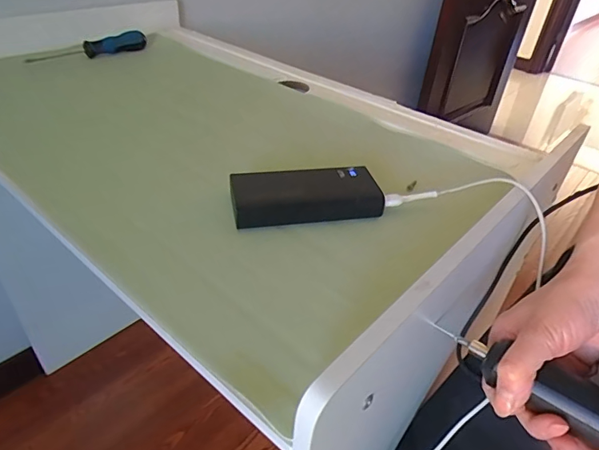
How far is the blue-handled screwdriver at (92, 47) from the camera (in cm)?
75.8
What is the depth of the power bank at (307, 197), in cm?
42.3
